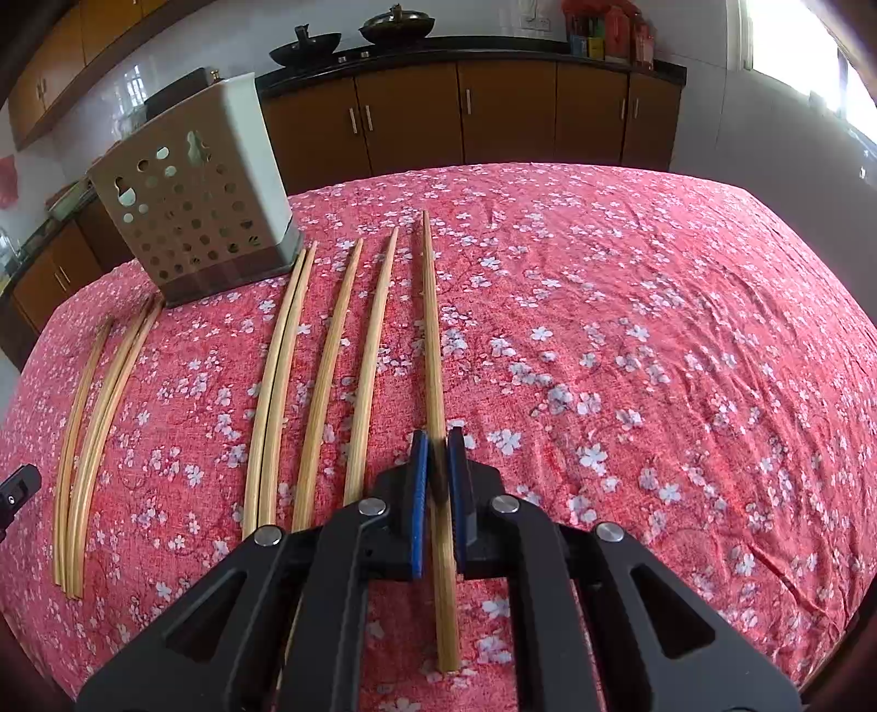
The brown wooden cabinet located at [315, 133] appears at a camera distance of 40 in.
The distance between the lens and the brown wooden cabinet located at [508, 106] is 42 in.
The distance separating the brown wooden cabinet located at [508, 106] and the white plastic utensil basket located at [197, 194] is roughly 53 in.
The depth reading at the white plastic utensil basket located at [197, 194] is 6 in.
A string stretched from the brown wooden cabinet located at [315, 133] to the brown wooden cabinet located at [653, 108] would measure 60 in.
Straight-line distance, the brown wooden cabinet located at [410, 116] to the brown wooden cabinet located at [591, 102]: 31 in.
